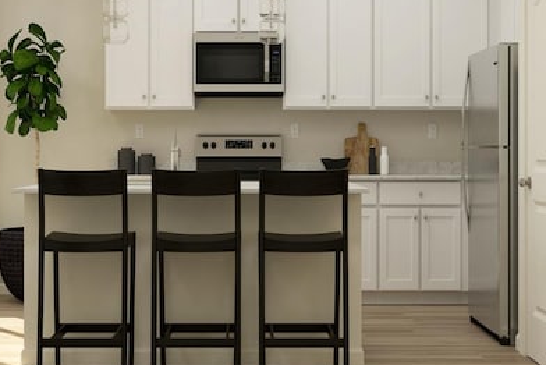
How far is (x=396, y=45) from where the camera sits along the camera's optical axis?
670cm

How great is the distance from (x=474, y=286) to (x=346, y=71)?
6.49ft

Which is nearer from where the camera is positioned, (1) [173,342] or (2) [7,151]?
(1) [173,342]

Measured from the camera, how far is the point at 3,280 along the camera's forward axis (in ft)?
22.1

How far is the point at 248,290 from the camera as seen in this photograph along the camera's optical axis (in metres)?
4.63

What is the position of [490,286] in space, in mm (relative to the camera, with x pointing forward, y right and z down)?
(5339, 1341, 637)

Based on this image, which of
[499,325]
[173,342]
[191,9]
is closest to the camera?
[173,342]

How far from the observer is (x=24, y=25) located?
691cm

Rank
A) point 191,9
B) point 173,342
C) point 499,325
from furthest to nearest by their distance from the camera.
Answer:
point 191,9 > point 499,325 > point 173,342

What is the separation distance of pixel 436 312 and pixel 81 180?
10.3ft

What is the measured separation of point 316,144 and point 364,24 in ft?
3.44

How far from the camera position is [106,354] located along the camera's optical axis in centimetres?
464

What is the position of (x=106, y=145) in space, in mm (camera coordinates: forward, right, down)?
(6929, -1359, -301)

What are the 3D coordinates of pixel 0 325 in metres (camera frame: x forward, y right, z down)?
(5.67, -1.81, 0.95)

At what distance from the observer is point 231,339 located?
4.27 m

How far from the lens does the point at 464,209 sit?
606cm

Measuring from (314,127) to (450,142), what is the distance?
1126 mm

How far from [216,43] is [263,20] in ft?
6.23

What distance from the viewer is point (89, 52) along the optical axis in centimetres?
692

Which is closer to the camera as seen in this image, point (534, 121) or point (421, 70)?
point (534, 121)

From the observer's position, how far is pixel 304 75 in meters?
6.69

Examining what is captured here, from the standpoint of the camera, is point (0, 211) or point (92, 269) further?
point (0, 211)

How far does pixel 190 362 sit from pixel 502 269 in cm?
194
